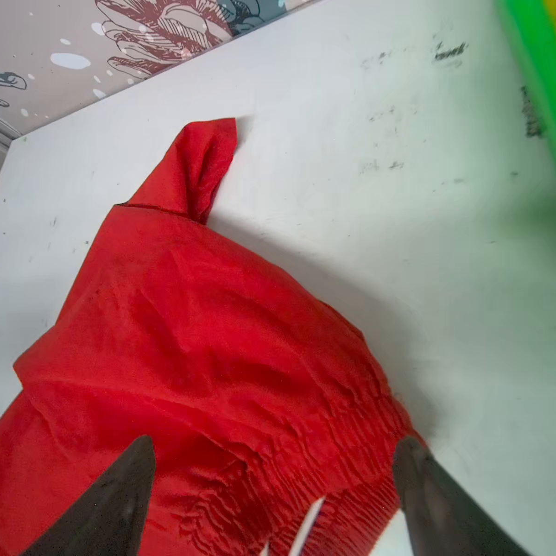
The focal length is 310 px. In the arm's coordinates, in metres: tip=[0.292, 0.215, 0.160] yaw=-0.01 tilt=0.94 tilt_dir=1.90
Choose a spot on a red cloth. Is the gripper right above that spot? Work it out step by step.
Red cloth: pixel (191, 350)
Going straight down, the gripper lands at: (348, 432)
Error right in the picture ≈ -0.117 m
Error up in the picture ≈ 0.054 m
Picture right, in the arm's axes = (cos(yaw), sin(yaw)) = (cos(-0.01), sin(-0.01)) = (1.000, -0.010)
Picture up, in the arm's axes = (-sin(yaw), cos(yaw)) = (0.010, 1.000)
Move = error right × picture right + error up × picture up = -0.117 × (1.000, -0.010) + 0.054 × (0.010, 1.000) = (-0.116, 0.055) m
Target = tip + move = (0.292, 0.215) + (-0.116, 0.055) = (0.176, 0.270) m
Distance to move = √((-0.116)² + 0.055²) = 0.128 m
Lined up (within 0.02 m)? 0.128 ≥ 0.02, so no
